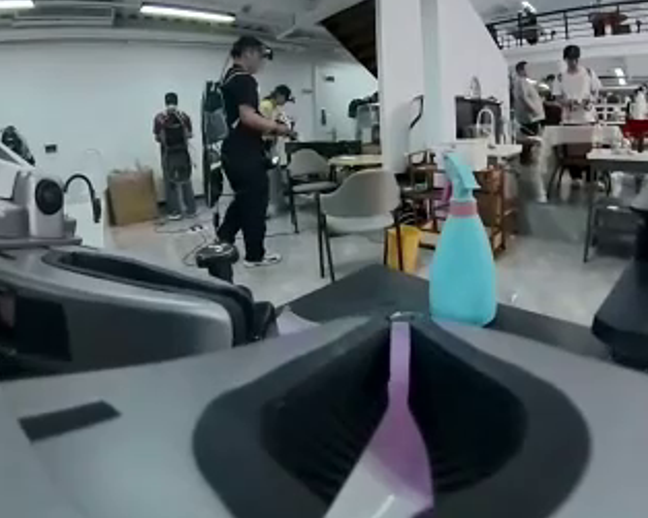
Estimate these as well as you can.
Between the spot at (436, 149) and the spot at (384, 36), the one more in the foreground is the spot at (436, 149).
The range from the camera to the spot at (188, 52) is 4.10 meters.
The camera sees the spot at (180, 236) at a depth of 3.46 meters.
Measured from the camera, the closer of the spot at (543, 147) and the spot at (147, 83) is the spot at (543, 147).
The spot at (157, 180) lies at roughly 4.64 meters from the camera.
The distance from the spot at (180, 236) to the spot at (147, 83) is 2.56 meters.
